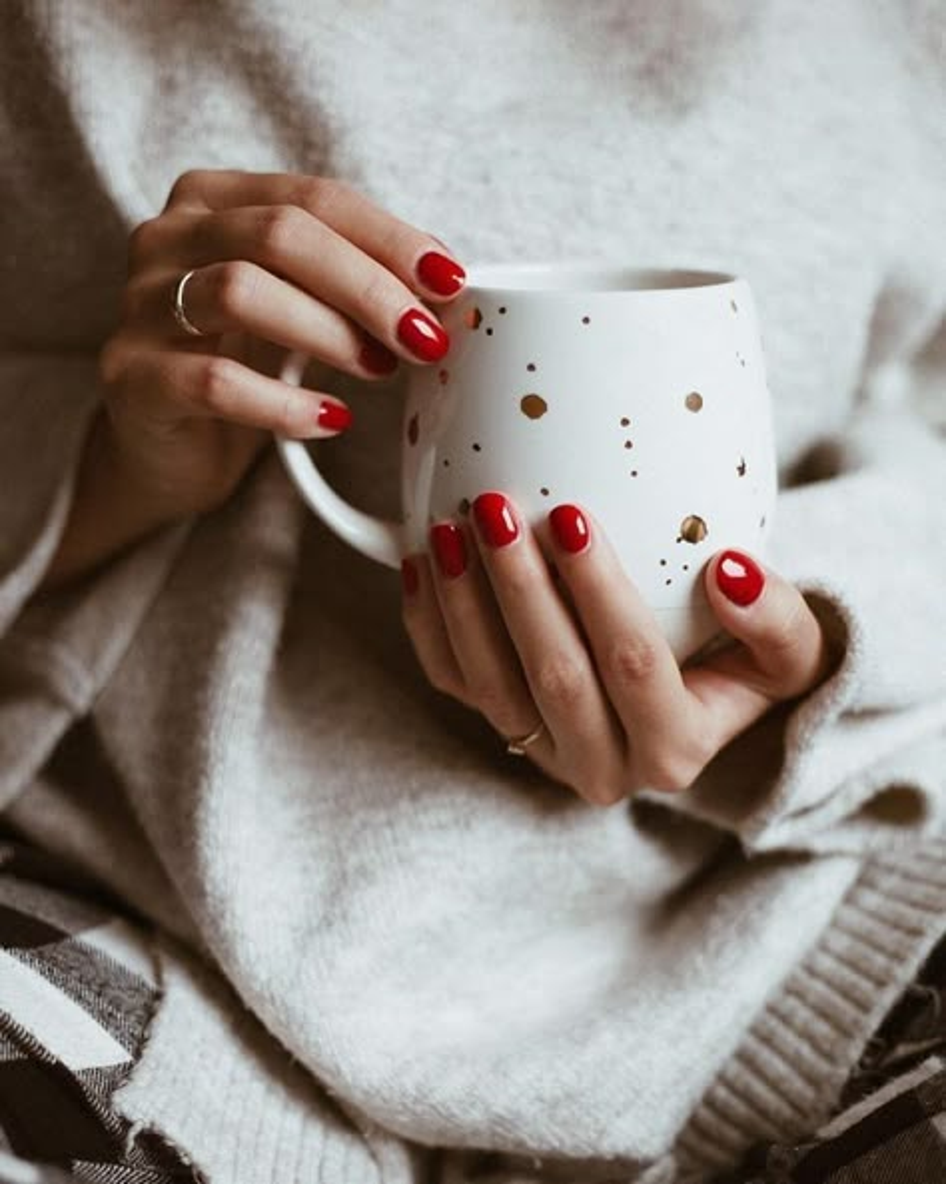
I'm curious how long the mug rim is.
7.6 centimetres
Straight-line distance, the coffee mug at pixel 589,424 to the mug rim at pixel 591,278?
8.4 centimetres
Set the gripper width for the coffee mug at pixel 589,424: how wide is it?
9.8 centimetres
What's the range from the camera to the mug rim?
56.0 centimetres
